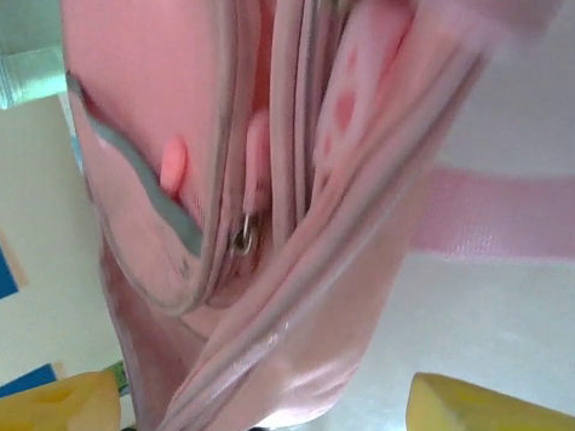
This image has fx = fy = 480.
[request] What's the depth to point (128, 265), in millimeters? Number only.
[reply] 227
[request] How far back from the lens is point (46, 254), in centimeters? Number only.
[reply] 66.2
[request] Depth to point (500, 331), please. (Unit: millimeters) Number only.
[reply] 190
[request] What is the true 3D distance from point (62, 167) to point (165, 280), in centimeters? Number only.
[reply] 54.0
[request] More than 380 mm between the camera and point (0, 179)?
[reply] yes
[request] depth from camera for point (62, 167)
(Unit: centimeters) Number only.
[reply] 65.8
